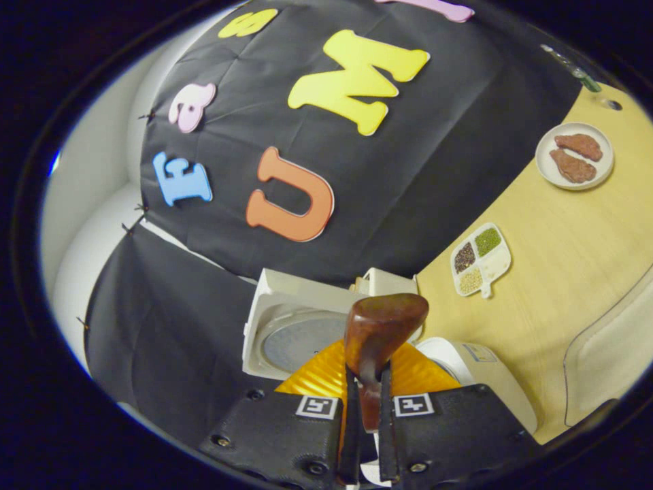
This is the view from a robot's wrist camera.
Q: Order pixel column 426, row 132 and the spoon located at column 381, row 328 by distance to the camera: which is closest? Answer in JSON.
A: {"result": "spoon located at column 381, row 328"}
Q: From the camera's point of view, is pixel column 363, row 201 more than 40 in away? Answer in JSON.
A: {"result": false}
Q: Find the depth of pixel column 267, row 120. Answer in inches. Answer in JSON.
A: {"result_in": 21.9}
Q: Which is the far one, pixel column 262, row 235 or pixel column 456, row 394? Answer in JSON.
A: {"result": "pixel column 262, row 235"}
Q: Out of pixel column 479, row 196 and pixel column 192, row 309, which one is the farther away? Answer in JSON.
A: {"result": "pixel column 192, row 309"}
